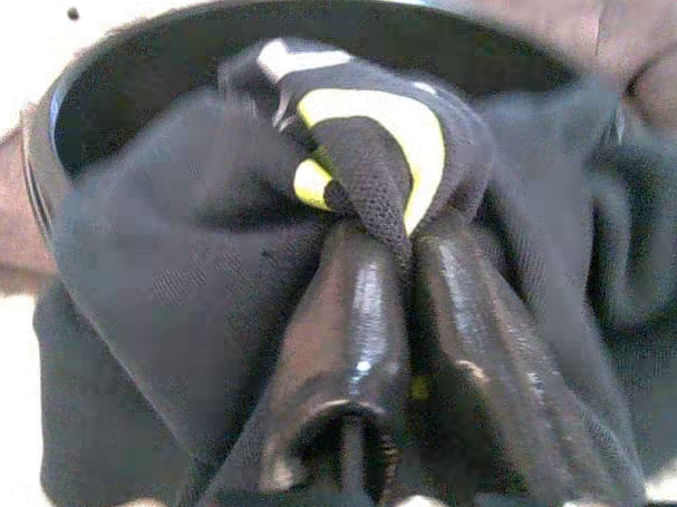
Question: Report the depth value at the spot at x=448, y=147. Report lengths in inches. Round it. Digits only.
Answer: 3

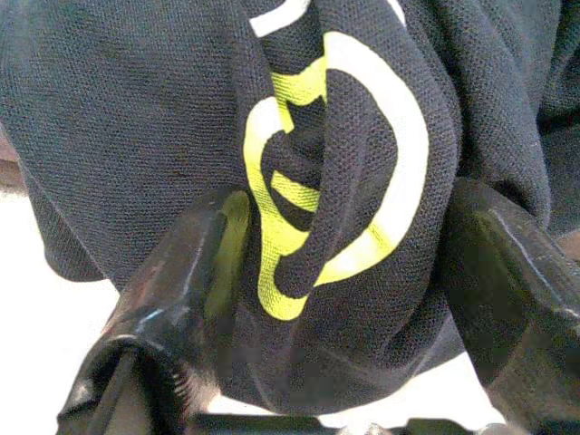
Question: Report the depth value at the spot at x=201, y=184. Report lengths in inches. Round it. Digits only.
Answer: 4

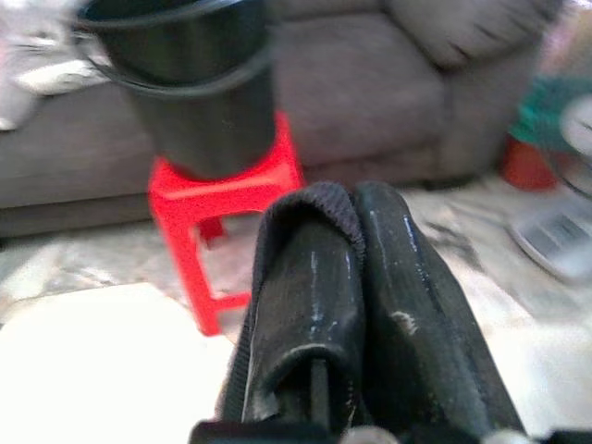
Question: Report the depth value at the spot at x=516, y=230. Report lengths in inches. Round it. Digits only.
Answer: 39

